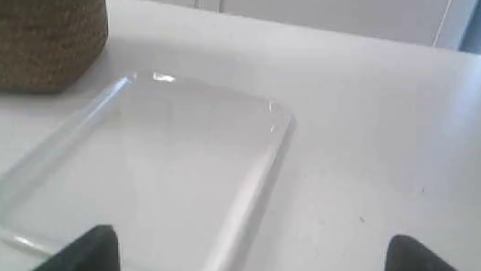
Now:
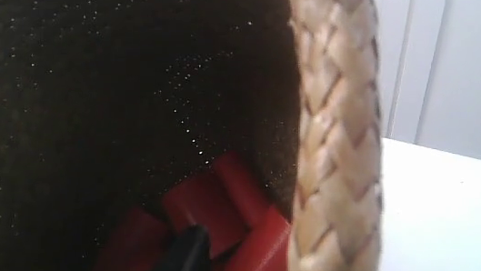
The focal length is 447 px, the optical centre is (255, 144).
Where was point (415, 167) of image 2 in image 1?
[180, 20]
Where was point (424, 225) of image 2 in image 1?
[180, 47]
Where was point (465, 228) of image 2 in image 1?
[210, 47]
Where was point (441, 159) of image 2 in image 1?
[202, 16]
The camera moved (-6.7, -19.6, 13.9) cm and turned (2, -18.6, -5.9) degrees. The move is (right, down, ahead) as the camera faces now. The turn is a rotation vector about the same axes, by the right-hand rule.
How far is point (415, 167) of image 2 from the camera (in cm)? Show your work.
Same point in image 1: (180, 20)
Lens distortion: small
Without the rotation = (180, 20) rotated by (-2, 18.6, 5.9) degrees = (339, 37)
Disparity in y = 37 − 167 = -130 px
Pixels from centre = 37 − 144 = -107 px
Depth = (focal length × move down − pixels from centre × move ahead) / disparity = (447 × (-19.6) − (-107) × 13.9) / (-130) = (-8761.2 − (-1487.3)) / (-130) = -7273.9 / (-130) = 56.0 cm
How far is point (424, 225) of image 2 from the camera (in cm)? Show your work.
Same point in image 1: (180, 47)
Lens distortion: small
Without the rotation = (180, 47) rotated by (-2, 18.6, 5.9) degrees = (336, 63)
Disparity in y = 63 − 225 = -162 px
Pixels from centre = 63 − 144 = -81 px
Depth = (focal length × move down − pixels from centre × move ahead) / disparity = (447 × (-19.6) − (-81) × 13.9) / (-162) = (-8761.2 − (-1125.9)) / (-162) = -7635.3 / (-162) = 47.1 cm
